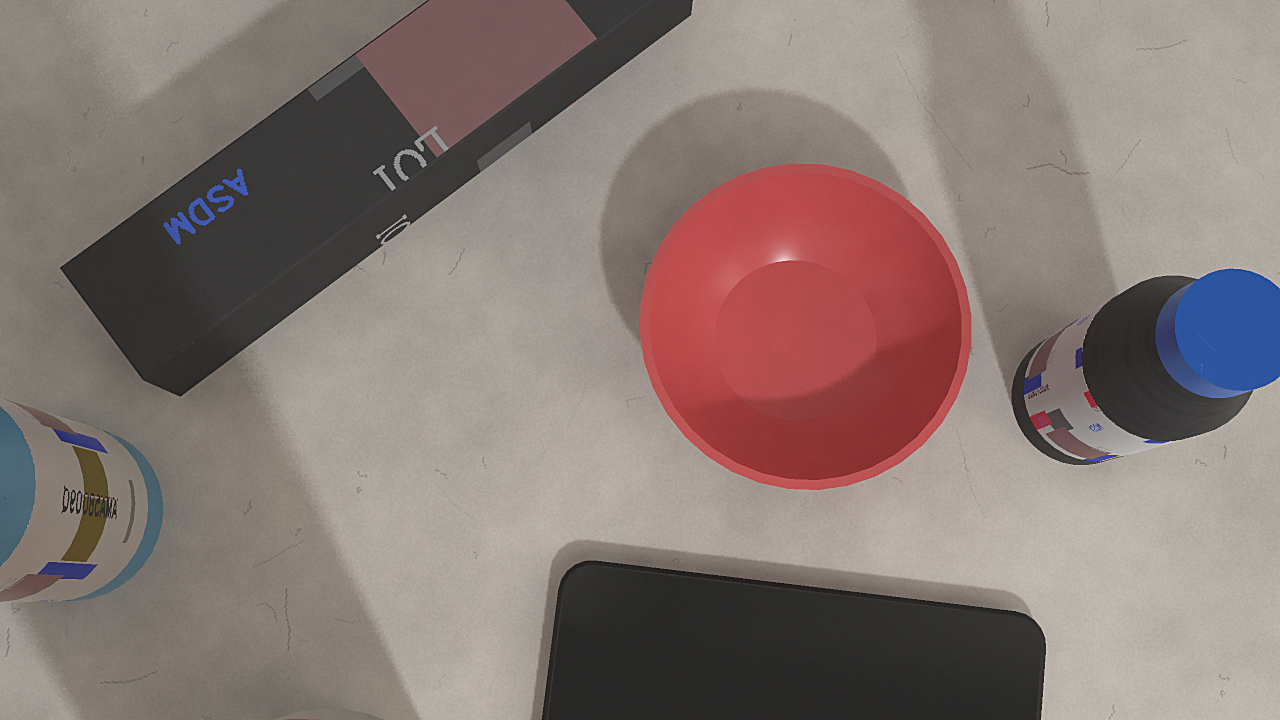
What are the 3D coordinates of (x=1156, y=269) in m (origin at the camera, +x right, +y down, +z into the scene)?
(0.171, -0.030, 0.474)

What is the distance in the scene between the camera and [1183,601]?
1.498 feet

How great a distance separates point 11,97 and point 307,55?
100 millimetres

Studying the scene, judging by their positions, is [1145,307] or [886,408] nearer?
[1145,307]

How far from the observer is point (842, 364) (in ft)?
1.522

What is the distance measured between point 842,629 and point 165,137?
0.898 ft

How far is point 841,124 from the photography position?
48.1 centimetres

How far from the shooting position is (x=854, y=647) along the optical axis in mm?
445

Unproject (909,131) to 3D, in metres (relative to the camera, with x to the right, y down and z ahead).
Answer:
(0.090, -0.077, 0.481)

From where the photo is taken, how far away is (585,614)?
0.446m

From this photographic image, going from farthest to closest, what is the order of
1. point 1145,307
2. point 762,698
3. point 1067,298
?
point 1067,298, point 762,698, point 1145,307

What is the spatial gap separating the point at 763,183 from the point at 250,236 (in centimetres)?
15.8

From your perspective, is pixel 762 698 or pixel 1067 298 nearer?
pixel 762 698

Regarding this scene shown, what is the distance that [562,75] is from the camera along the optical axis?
1.477 feet

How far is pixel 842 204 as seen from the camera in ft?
1.496

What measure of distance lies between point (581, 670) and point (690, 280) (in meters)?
0.127

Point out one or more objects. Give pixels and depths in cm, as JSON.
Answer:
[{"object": "bottle", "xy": [1150, 366], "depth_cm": 36.4}]

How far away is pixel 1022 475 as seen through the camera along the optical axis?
46.3 cm
